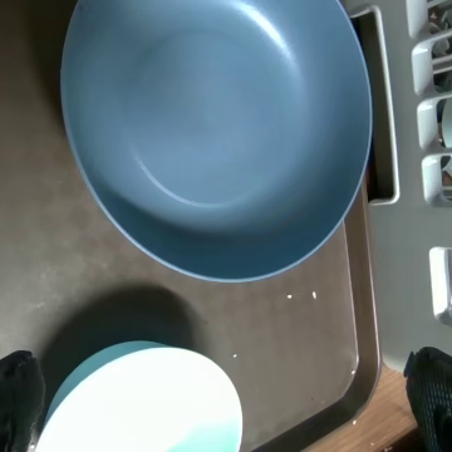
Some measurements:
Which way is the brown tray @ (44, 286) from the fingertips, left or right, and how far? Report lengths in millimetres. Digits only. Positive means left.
101
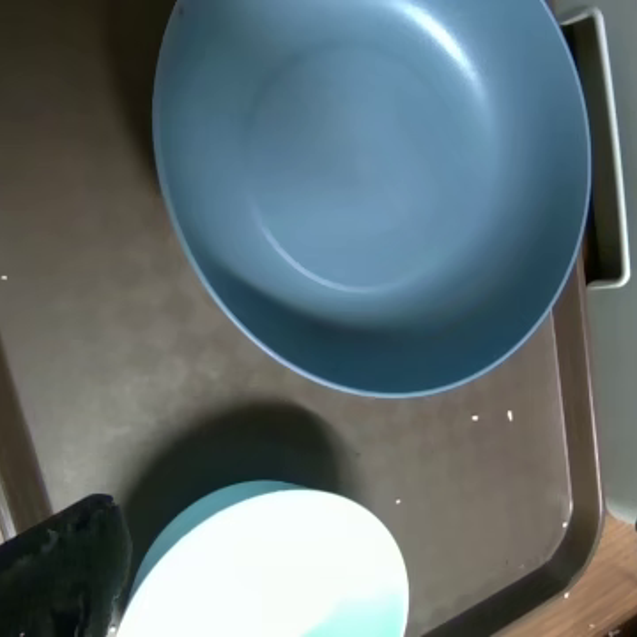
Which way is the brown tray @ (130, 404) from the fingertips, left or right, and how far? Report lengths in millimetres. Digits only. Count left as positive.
101
